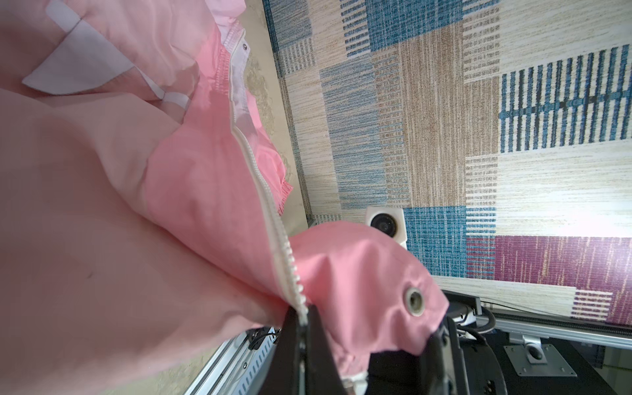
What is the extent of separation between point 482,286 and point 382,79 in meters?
0.61

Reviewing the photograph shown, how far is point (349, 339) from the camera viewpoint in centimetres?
10.6

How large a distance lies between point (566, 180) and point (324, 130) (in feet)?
1.85

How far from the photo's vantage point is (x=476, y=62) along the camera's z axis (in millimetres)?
481

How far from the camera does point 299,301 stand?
85 millimetres

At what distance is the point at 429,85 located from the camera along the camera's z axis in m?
0.53

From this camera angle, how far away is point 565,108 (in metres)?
0.45

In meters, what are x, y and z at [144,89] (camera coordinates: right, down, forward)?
(-0.186, -0.111, 0.260)

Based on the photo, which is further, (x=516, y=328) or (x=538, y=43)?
(x=516, y=328)

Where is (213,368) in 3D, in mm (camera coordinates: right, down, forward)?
(-150, 275, 366)

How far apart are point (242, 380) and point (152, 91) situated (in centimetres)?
47.7

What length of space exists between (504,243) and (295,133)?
635mm

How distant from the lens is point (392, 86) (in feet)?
1.84

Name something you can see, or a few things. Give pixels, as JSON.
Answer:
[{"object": "white zipper teeth", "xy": [273, 219]}, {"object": "metal snap", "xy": [414, 300]}]

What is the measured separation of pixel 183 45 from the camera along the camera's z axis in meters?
0.30

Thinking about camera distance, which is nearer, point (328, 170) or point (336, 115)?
point (336, 115)

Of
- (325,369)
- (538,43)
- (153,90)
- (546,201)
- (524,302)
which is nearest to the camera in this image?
(325,369)

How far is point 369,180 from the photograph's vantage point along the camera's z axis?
2.161 ft
